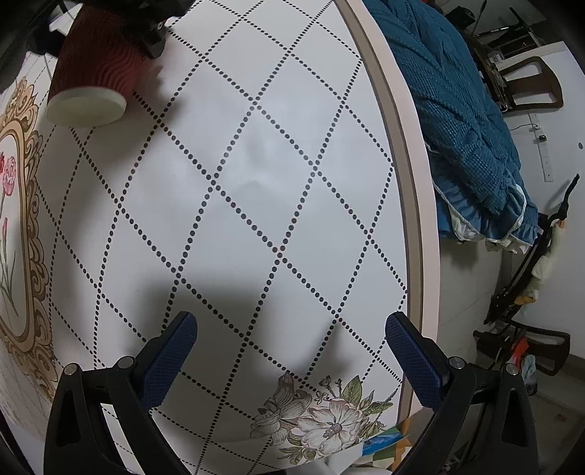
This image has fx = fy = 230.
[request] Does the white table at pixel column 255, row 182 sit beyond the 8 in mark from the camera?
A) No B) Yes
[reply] A) No
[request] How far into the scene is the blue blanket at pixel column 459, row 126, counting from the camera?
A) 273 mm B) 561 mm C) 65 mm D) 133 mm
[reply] B) 561 mm
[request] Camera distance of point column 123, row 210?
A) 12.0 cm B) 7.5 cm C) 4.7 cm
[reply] A) 12.0 cm
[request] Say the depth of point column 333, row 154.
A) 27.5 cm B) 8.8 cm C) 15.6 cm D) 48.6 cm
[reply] C) 15.6 cm
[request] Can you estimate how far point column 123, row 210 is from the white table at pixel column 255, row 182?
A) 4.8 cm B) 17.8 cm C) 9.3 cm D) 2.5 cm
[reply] C) 9.3 cm
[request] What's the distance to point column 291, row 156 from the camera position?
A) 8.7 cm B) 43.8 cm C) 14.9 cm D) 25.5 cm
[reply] C) 14.9 cm
